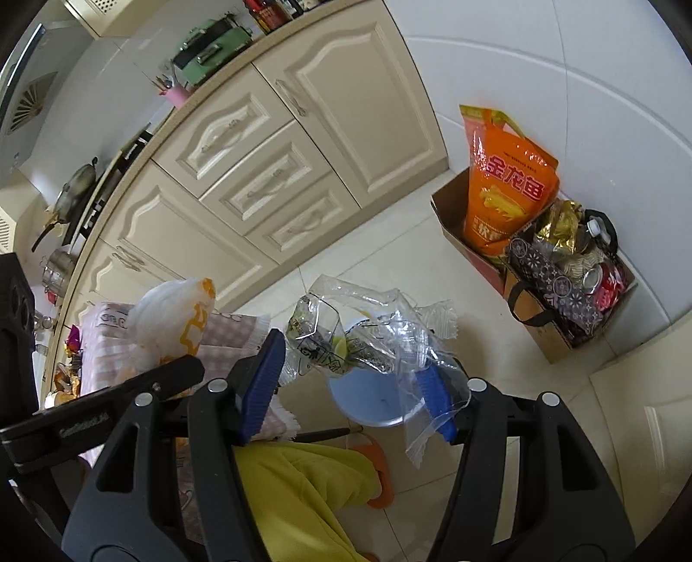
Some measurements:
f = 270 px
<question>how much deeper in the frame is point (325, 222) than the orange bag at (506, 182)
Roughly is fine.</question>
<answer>~0.48 m</answer>
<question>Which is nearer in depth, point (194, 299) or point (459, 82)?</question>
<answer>point (194, 299)</answer>
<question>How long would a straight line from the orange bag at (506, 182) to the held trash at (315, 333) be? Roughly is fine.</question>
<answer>~0.62 m</answer>
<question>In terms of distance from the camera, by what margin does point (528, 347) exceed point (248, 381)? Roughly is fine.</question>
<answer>~0.51 m</answer>
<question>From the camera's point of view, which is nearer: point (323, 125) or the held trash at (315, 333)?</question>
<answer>the held trash at (315, 333)</answer>
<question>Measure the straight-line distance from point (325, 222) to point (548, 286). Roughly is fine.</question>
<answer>~0.79 m</answer>
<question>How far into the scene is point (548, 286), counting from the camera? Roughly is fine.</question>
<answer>~0.40 m</answer>
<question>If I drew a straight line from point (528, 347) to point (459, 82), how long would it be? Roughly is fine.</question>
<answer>~0.74 m</answer>
